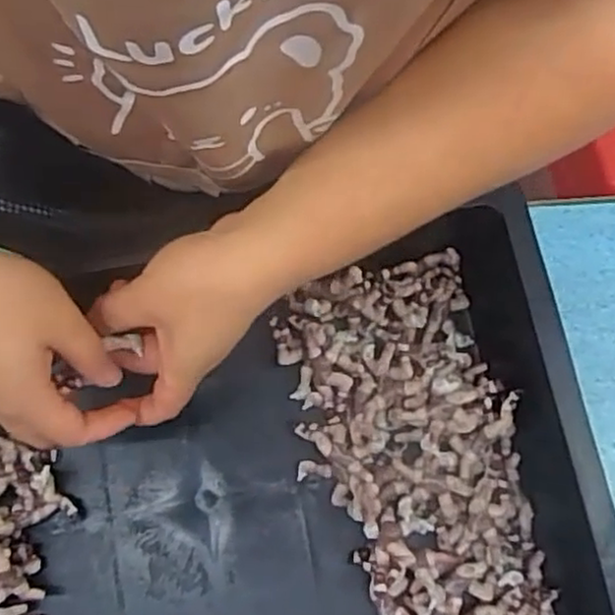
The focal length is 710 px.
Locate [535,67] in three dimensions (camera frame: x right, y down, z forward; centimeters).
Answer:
(9.0, -9.5, 29.3)

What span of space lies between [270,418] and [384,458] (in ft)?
0.267

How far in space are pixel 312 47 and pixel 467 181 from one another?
9.2cm

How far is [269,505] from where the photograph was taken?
470mm

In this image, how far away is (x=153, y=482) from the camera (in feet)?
1.517

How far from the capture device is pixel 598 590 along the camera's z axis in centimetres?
38.8

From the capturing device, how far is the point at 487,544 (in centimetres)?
44.0

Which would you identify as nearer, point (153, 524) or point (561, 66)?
point (561, 66)

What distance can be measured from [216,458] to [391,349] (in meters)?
0.137

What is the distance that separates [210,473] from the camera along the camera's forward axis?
18.38 inches

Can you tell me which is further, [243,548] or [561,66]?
[243,548]

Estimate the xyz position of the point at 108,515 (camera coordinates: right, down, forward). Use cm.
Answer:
(-13.3, 13.8, 45.6)

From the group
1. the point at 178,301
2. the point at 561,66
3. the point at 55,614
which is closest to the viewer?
the point at 561,66

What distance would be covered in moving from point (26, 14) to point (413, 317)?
307 millimetres

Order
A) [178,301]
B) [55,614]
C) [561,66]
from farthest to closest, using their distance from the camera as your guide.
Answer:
[55,614], [178,301], [561,66]

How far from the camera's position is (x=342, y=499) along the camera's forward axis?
45.9 centimetres

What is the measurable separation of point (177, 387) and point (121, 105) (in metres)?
0.145

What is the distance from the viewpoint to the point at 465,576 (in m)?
0.434

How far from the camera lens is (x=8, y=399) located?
32.1 cm

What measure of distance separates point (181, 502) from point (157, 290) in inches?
7.16

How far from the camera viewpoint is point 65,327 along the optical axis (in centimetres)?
33.9

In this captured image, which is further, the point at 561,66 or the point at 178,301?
the point at 178,301

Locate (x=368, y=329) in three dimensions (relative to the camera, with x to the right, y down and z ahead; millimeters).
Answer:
(40, 16, 490)
